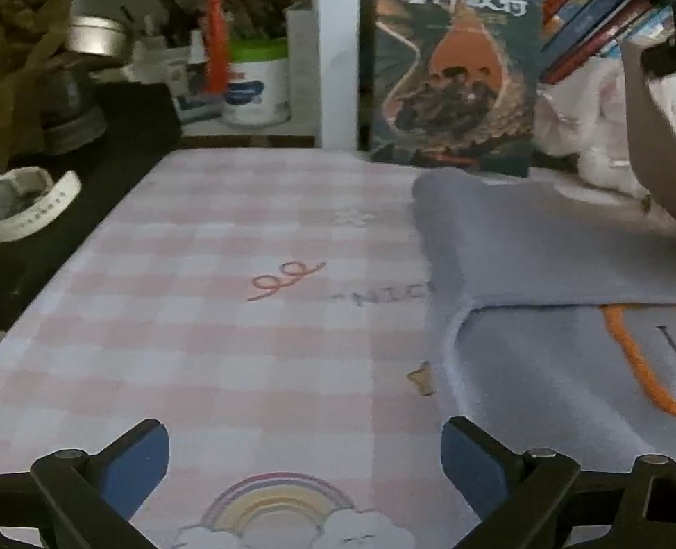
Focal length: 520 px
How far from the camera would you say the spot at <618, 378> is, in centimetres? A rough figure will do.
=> 25 centimeters.
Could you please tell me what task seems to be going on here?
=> The gripper seems to be handling or folding a piece of grey fabric on a table.
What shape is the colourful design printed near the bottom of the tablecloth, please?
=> It is a curved arch, like a rainbow.
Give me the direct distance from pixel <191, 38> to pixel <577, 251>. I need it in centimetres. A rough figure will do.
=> 55 centimeters.
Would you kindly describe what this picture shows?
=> A gripper's two jaws reach over a table with a pink and white checked cover, where a folded grey cloth lies on the right, with books and assorted items behind it and a white watch on the left.
